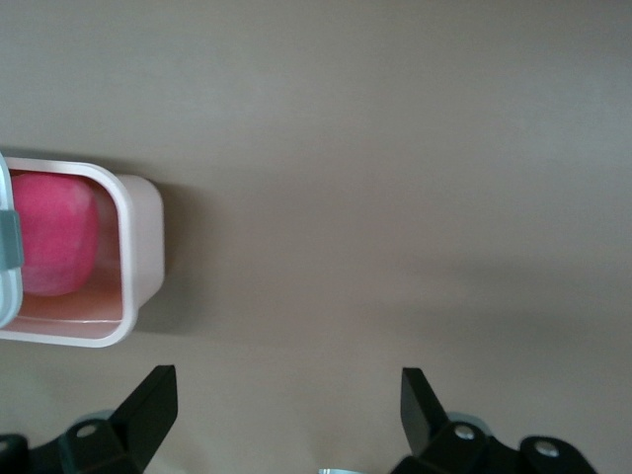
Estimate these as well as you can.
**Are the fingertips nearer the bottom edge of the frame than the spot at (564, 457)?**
no

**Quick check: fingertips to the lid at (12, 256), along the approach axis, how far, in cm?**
27cm

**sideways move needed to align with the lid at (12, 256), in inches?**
left: 13in

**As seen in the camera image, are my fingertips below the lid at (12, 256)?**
yes

